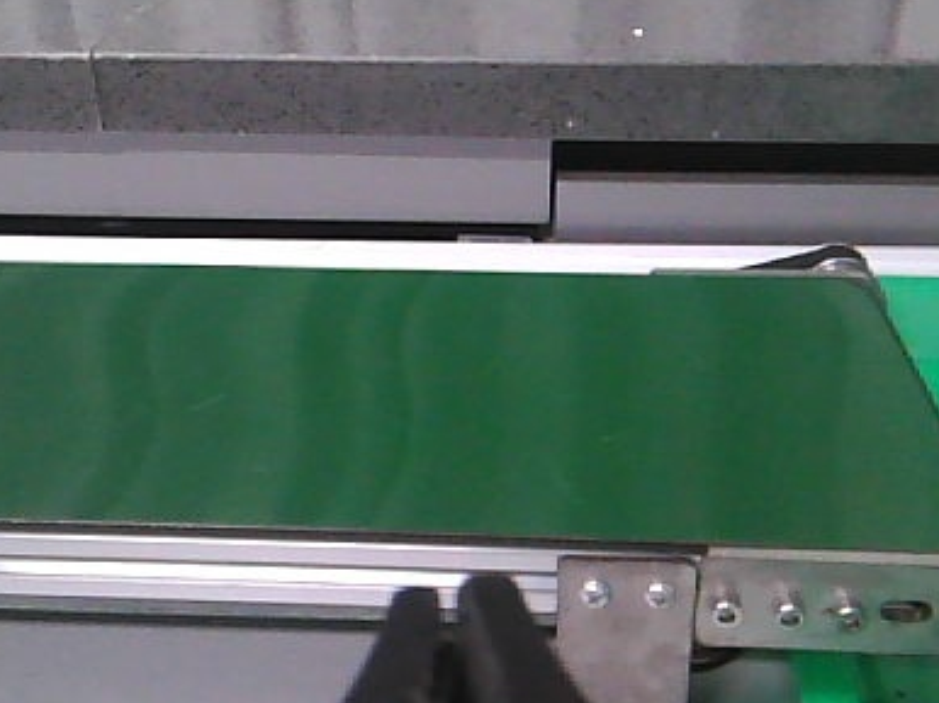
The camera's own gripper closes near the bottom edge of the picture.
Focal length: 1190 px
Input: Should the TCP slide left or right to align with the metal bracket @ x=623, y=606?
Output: Right, no doubt.
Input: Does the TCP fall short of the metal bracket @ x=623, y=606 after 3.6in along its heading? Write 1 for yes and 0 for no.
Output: 1
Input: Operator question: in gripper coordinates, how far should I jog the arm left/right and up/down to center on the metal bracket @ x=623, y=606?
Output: It's 1.6in right and 3.7in down.
